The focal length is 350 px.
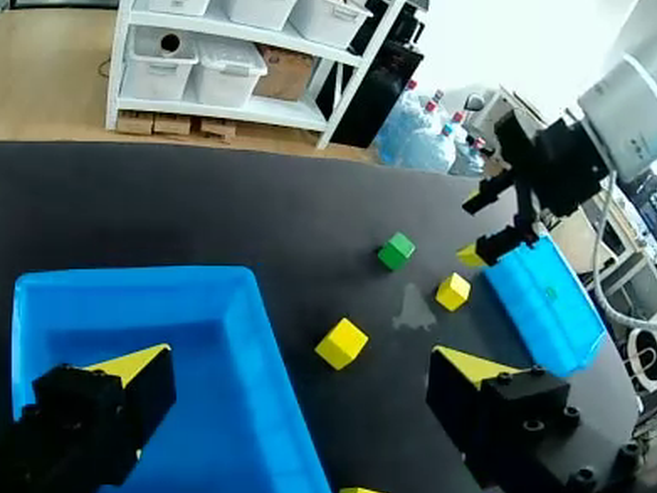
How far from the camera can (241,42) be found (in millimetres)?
1404

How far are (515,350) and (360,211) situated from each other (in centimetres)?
30.1

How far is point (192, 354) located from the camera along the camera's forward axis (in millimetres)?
258

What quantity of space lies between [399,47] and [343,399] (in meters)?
1.707

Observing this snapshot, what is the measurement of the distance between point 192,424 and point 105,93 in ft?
5.901

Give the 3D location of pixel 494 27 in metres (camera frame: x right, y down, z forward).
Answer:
(1.392, -1.721, 2.233)

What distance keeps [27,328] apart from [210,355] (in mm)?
145

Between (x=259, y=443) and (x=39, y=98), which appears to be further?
(x=39, y=98)

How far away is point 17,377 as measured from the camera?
13.1cm

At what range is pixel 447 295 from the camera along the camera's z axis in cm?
42.0

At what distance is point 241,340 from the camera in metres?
0.260

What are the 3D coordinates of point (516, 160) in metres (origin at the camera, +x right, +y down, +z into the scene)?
(0.179, -0.077, 0.294)

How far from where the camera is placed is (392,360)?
0.345 meters

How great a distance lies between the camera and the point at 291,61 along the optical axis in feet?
4.929

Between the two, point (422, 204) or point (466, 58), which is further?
point (466, 58)

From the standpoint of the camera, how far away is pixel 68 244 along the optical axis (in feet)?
0.836

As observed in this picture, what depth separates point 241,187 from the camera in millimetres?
398

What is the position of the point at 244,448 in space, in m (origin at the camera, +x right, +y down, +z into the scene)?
(-0.060, 0.154, 0.232)

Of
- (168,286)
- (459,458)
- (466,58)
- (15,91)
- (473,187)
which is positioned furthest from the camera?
(466,58)

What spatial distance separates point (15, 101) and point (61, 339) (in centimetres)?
173.1

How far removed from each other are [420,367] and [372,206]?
9.22 inches

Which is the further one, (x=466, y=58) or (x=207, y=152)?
(x=466, y=58)

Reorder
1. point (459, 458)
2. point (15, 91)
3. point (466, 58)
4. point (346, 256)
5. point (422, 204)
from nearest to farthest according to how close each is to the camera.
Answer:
point (459, 458), point (346, 256), point (422, 204), point (15, 91), point (466, 58)
